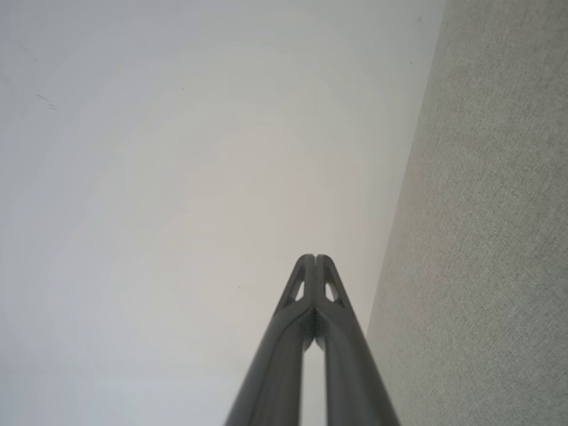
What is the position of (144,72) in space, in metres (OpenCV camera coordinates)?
(-0.236, -0.238, 0.515)

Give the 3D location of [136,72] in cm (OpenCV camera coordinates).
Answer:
(-24.7, -23.7, 51.3)

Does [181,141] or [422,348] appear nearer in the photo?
[422,348]

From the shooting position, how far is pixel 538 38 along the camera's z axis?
140 millimetres

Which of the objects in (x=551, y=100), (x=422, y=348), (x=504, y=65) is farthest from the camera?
(x=422, y=348)

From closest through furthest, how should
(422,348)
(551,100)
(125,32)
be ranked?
(551,100), (422,348), (125,32)

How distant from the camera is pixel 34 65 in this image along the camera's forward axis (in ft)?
1.620

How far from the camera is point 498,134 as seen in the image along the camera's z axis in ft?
0.568

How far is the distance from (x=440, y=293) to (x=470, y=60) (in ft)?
0.629

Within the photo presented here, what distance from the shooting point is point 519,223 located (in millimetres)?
155

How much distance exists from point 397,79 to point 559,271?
1.584ft

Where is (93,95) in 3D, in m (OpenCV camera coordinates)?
(-0.322, -0.199, 0.521)

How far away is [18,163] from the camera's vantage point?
554 mm

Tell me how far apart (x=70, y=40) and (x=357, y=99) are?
0.483 meters

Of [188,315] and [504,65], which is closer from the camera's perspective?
[504,65]

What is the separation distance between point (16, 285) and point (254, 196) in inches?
22.48

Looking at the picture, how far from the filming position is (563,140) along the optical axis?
4.96 inches

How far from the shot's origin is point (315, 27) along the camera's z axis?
0.491 meters

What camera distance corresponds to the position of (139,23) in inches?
19.02

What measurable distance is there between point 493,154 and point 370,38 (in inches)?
16.11

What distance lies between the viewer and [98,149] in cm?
55.9

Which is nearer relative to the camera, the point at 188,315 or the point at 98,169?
the point at 98,169

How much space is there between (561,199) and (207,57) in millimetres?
535
